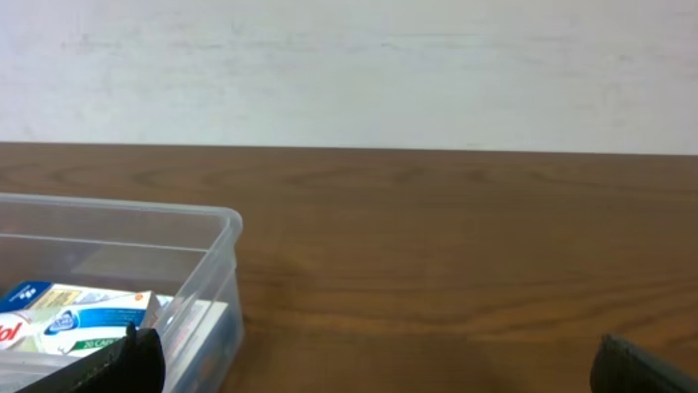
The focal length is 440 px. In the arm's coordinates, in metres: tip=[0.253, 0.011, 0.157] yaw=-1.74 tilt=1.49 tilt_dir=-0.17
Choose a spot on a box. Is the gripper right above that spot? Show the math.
Box: pixel (62, 318)
Going straight down, the gripper lands: below the picture
Gap right in the picture ≈ -0.182 m
Gap up in the picture ≈ 0.114 m
Picture right, in the arm's axes = (cos(yaw), sin(yaw)) = (cos(-1.74), sin(-1.74)) = (-0.168, -0.986)
Picture up, in the arm's axes = (-sin(yaw), cos(yaw)) = (0.986, -0.168)
Move = gap right * picture right + gap up * picture up = -0.182 * (-0.168, -0.986) + 0.114 * (0.986, -0.168) = (0.143, 0.160) m
New position = tip + move = (0.253, 0.011) + (0.143, 0.160) = (0.396, 0.171) m
Distance to move = sqrt(0.143^2 + 0.160^2) = 0.215 m
Lined up (within 0.02 m)? 0.215 >= 0.02, so no
